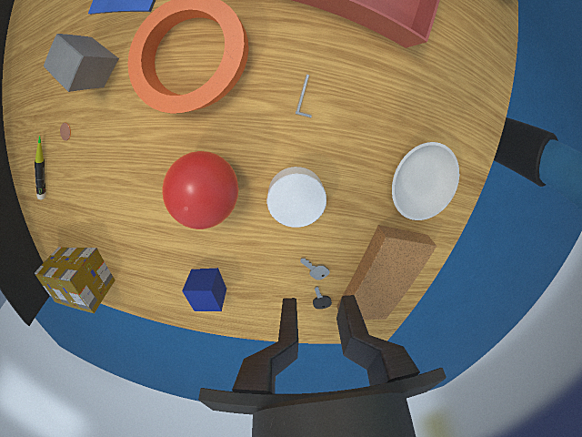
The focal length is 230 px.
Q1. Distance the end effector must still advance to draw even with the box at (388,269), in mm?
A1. 107 millimeters.

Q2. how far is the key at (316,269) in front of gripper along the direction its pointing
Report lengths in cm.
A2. 12.9 centimeters.

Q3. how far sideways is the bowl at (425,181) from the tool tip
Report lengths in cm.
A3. 13.4 centimeters right.

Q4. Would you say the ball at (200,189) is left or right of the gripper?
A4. Left.

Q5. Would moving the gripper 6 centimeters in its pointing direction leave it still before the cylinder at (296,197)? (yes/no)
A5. Yes.

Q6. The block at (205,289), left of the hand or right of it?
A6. Left.

